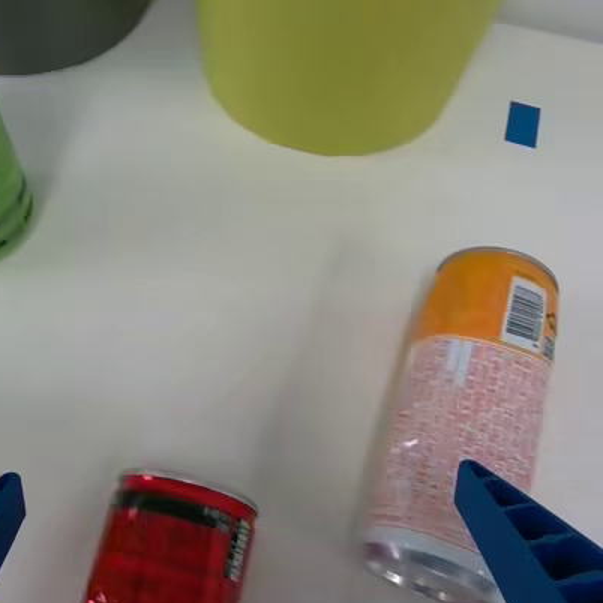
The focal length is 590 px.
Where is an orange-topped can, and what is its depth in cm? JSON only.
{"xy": [462, 434], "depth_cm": 20.6}
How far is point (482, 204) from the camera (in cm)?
32.3
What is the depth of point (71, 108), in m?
0.35
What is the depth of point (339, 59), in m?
0.28
